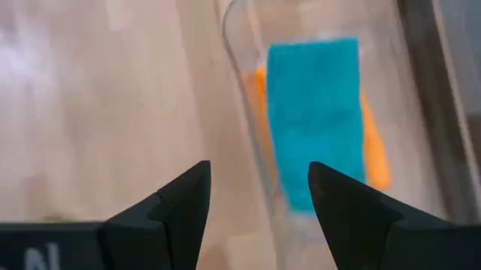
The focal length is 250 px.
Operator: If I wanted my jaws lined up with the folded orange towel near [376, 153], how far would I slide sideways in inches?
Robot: I'd say 5.0 in to the right.
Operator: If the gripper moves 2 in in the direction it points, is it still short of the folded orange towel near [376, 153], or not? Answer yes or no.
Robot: Yes
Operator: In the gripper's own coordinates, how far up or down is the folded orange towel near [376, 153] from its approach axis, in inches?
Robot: Move the gripper 1.9 in down.
